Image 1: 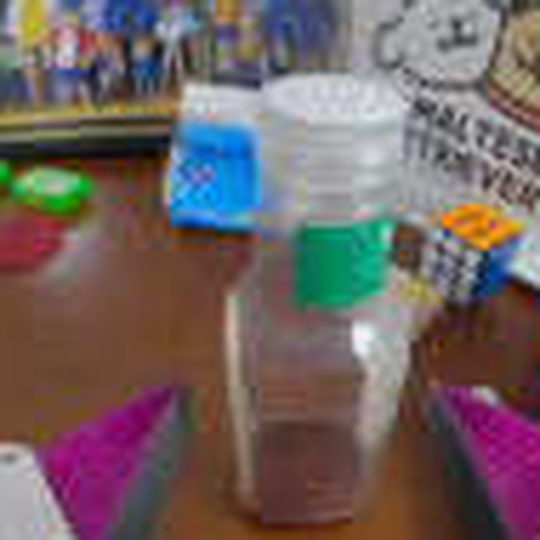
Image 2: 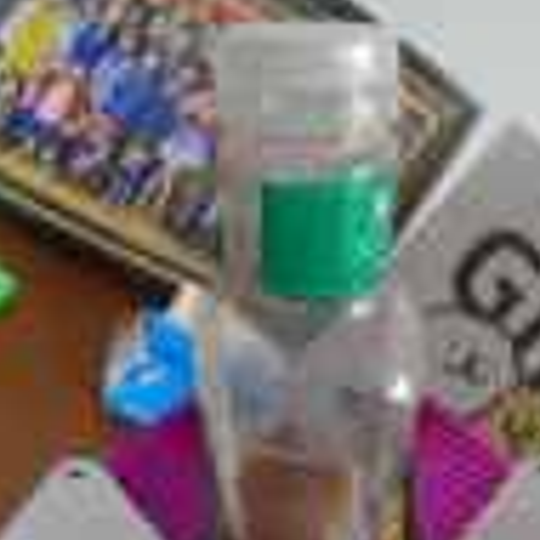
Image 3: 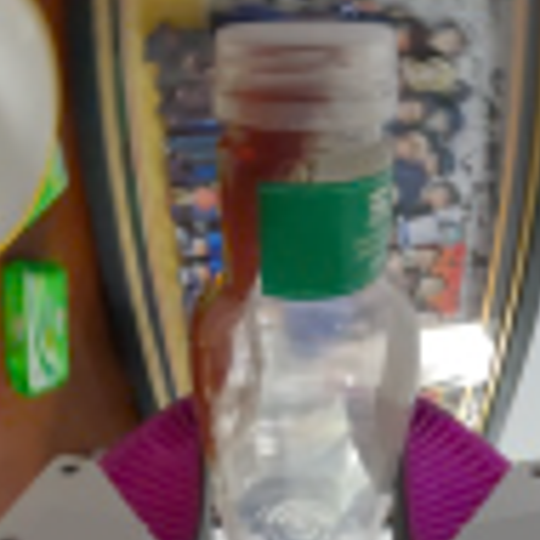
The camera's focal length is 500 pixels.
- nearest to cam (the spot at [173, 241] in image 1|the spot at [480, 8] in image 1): the spot at [480, 8] in image 1
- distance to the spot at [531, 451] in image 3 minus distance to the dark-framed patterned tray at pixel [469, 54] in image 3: 0.223 metres
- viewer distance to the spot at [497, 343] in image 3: 0.382 metres
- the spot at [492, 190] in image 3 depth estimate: 0.334 metres
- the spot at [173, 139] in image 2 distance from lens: 0.436 metres
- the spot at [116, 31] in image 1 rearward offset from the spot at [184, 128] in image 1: 0.088 metres
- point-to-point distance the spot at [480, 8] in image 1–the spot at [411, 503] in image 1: 0.338 metres
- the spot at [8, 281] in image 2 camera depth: 0.370 metres
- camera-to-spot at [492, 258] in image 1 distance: 0.333 metres
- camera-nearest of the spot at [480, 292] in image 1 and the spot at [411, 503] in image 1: the spot at [411, 503] in image 1
